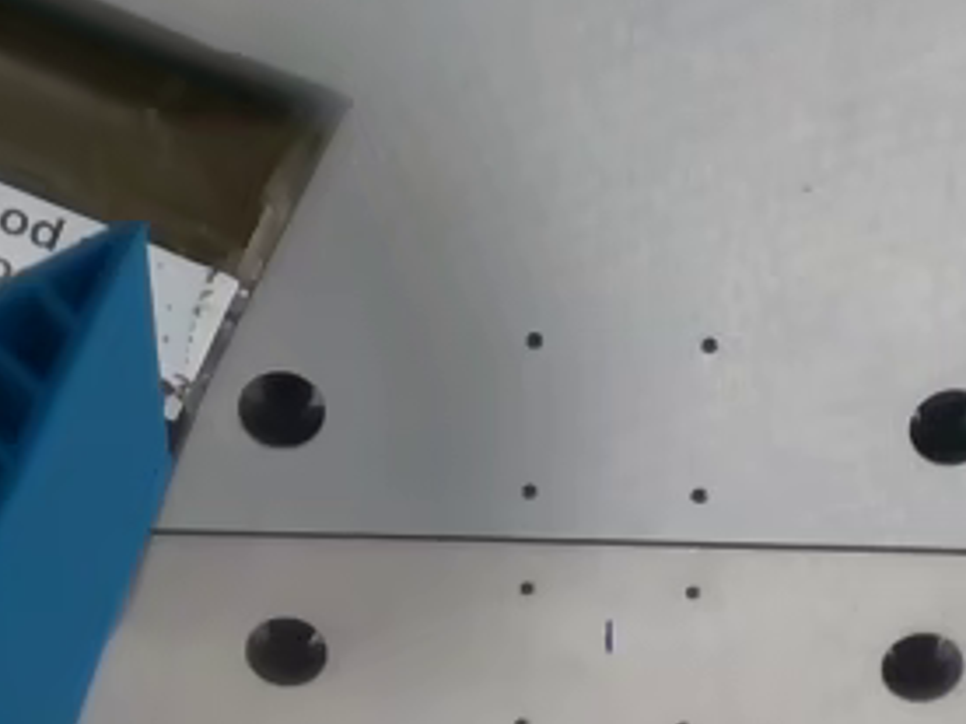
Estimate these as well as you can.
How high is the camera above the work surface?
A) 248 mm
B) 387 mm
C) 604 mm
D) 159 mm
B) 387 mm
